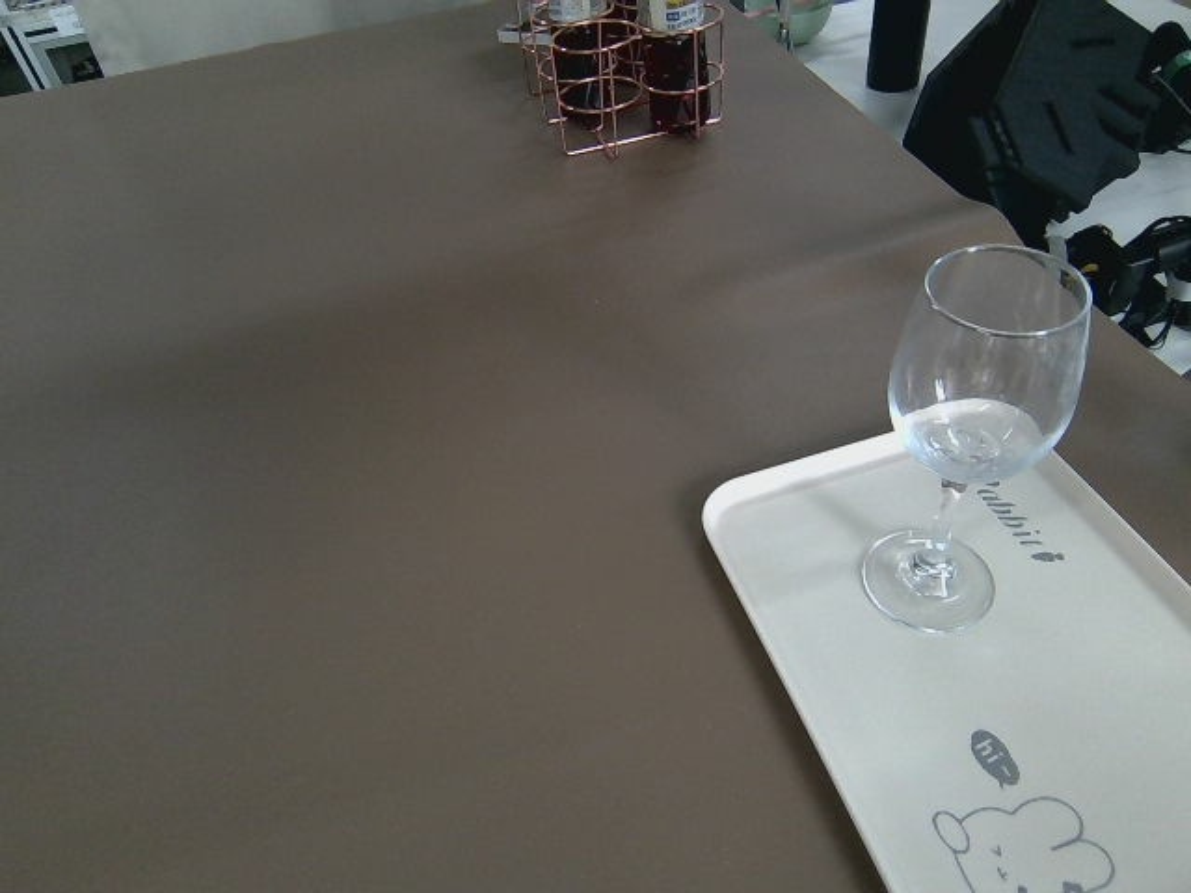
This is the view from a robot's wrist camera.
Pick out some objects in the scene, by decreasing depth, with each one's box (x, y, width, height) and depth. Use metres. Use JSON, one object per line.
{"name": "dark bottle", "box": [867, 0, 63, 93], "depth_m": 1.121}
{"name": "copper wire basket", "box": [519, 0, 205, 158], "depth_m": 0.934}
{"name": "dark bottle", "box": [638, 0, 73, 132], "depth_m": 0.896}
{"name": "white tray", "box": [703, 433, 488, 460], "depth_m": 0.412}
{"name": "clear wine glass", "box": [862, 246, 230, 387], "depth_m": 0.345}

